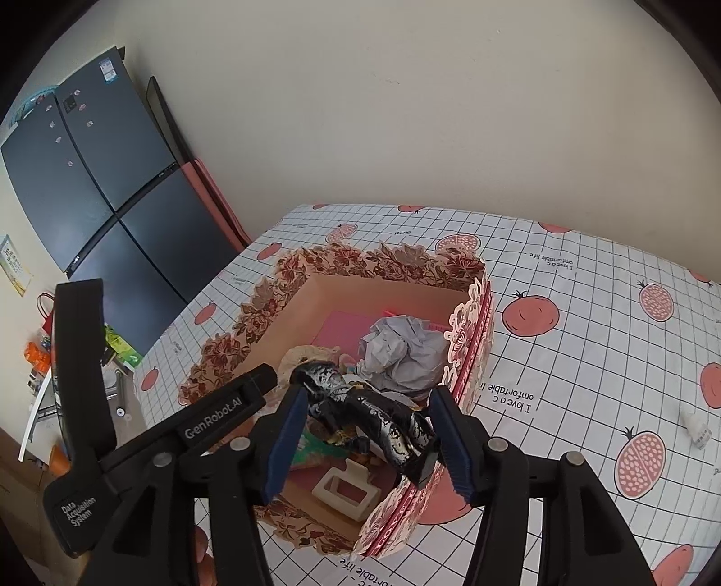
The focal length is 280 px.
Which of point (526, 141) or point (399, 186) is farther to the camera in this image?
point (399, 186)

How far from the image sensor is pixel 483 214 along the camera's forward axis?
433 mm

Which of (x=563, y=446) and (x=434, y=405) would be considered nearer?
(x=434, y=405)

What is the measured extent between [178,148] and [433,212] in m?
1.541

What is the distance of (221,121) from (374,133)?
0.755 metres

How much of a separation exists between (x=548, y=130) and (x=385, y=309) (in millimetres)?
395

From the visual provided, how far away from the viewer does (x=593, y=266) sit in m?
0.283

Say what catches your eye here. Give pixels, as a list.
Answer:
- small white bottle (696, 428)

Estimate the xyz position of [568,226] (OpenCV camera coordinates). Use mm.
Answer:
(373, -168, 389)

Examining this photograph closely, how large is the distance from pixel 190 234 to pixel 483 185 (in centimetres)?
140.0

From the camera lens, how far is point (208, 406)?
3.80 inches

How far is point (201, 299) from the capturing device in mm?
628

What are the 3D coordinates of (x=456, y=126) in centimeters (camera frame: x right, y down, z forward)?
(16.6, -34.8, 39.8)

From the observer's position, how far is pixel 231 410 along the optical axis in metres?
0.106

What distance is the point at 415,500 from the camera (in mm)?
146

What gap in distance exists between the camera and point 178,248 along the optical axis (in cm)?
118.2

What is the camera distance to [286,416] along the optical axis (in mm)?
89

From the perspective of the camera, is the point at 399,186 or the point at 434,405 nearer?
the point at 434,405
